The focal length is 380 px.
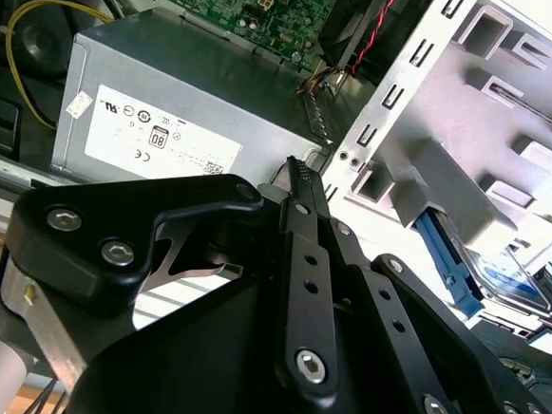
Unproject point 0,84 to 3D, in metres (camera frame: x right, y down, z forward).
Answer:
(-0.208, -0.092, 0.278)

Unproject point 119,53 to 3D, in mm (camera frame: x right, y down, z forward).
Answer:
(-76, -74, 179)

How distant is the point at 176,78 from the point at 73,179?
0.283 ft

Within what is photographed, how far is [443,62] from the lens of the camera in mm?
327

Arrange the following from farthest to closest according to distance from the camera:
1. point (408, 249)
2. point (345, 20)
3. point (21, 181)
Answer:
point (408, 249), point (345, 20), point (21, 181)

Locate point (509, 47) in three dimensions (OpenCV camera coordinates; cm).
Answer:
(18.8, -12.9, 30.2)

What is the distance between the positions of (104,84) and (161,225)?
0.132 meters

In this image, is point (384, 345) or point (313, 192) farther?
point (313, 192)

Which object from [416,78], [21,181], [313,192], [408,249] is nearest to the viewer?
[313,192]

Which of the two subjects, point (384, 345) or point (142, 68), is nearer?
point (384, 345)

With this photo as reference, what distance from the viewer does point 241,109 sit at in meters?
0.195

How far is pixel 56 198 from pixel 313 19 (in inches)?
10.78

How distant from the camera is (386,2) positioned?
16.3 cm

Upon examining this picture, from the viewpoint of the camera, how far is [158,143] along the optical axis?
0.204 meters

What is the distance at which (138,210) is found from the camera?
3.41 inches

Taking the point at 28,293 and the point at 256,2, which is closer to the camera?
the point at 28,293

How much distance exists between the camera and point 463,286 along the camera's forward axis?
0.286m

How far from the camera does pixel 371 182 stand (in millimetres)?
368

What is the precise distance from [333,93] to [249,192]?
205 mm

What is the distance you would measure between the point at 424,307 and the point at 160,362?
7.1cm

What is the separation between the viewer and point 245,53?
306 millimetres

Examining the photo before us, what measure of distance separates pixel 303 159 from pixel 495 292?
7.52 inches

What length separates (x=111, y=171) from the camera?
21.2 cm
